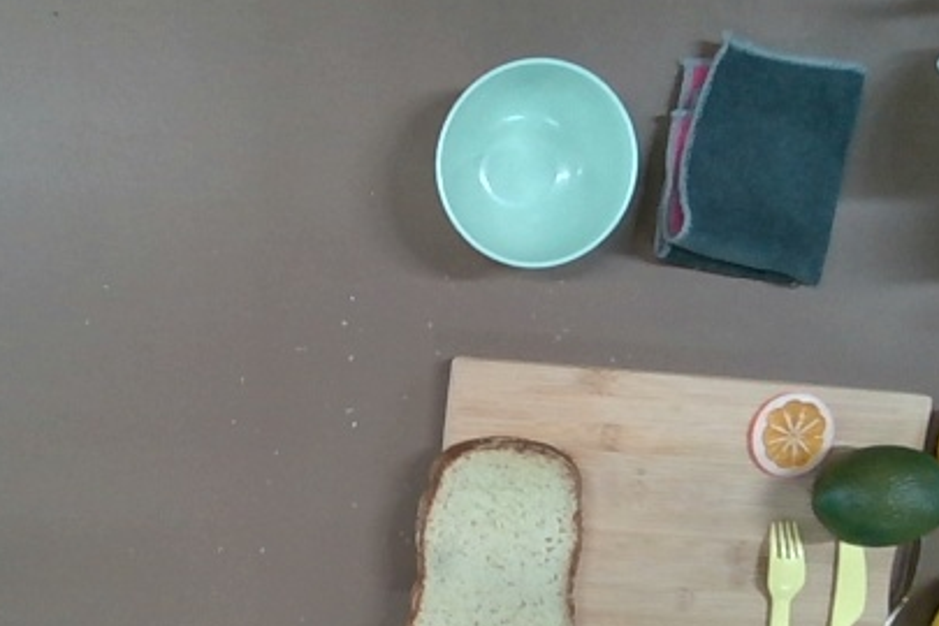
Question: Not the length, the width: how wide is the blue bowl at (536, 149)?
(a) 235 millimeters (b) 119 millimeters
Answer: b

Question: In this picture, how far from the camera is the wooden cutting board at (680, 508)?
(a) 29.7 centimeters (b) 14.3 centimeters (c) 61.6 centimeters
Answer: c

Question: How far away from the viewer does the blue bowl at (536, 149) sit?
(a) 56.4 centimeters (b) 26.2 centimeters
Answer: a

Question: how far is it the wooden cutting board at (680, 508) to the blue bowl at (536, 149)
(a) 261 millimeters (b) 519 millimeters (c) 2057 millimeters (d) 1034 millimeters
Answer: a

